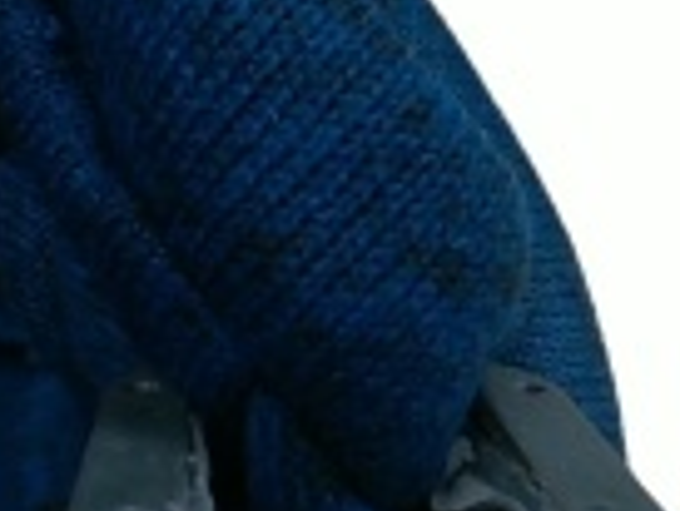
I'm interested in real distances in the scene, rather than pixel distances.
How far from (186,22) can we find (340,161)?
17 millimetres

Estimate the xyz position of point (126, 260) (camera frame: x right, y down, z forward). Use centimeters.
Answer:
(-2.0, 0.1, 10.1)

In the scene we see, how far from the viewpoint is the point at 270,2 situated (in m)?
0.090

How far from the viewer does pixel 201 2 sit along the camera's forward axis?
0.297ft

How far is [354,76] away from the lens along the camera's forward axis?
9.0 cm

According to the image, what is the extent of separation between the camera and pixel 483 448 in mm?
94

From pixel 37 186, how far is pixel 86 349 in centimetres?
1.8

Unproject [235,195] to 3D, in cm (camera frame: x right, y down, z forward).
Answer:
(-0.9, -0.5, 9.0)

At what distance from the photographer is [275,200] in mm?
89

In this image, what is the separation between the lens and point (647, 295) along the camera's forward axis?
0.233m

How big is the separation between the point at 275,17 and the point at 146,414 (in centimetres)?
3.5

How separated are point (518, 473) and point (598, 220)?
164 mm

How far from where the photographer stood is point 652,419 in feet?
0.703

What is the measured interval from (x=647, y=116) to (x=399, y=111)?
19.2 cm

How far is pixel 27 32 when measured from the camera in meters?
0.106

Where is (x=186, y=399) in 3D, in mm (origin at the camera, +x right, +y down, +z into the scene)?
(-14, 13, 99)

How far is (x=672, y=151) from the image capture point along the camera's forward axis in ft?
0.864
